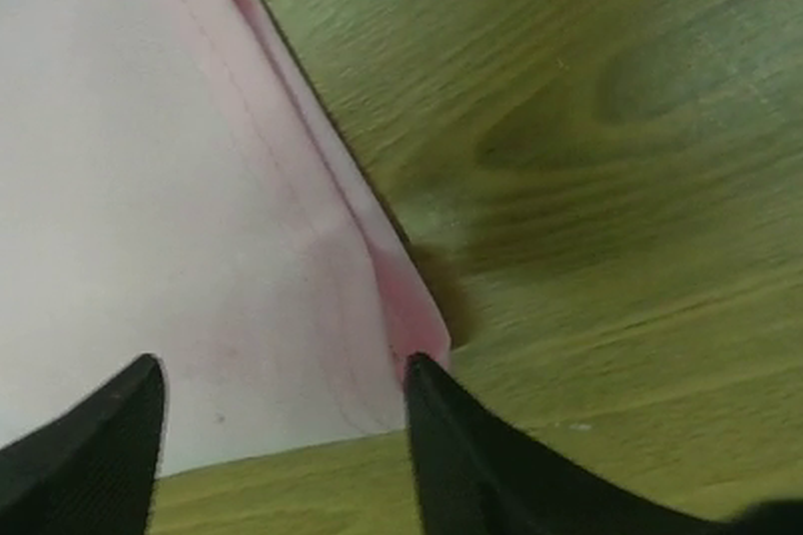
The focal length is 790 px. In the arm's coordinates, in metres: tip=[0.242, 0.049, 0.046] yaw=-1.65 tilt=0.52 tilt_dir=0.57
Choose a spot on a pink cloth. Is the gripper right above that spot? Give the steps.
Pink cloth: pixel (2, 146)
Where the gripper would land: (337, 289)
Gap right in the picture ≈ -0.084 m
Gap up in the picture ≈ 0.026 m
Picture right, in the arm's axes = (cos(yaw), sin(yaw)) = (cos(-1.65), sin(-1.65)) = (-0.079, -0.997)
Picture up, in the arm's axes = (-sin(yaw), cos(yaw)) = (0.997, -0.079)
Move = gap right * picture right + gap up * picture up = -0.084 * (-0.079, -0.997) + 0.026 * (0.997, -0.079) = (0.033, 0.082) m
New position = tip + move = (0.242, 0.049) + (0.033, 0.082) = (0.275, 0.131) m
Length of the move = sqrt(0.033^2 + 0.082^2) = 0.088 m
Lined up (within 0.02 m)? 0.088 >= 0.02, so no
